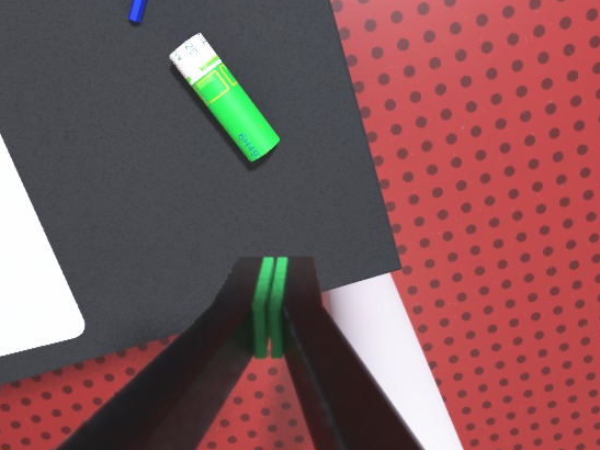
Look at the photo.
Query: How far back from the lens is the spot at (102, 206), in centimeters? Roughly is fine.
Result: approx. 32 centimeters
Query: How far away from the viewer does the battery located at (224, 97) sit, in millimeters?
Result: approx. 283 millimeters
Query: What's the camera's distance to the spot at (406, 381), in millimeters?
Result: approx. 454 millimeters
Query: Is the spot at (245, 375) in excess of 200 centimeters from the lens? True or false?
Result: false
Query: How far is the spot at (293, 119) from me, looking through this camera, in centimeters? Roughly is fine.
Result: approx. 31 centimeters
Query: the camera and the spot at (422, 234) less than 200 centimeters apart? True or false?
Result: true
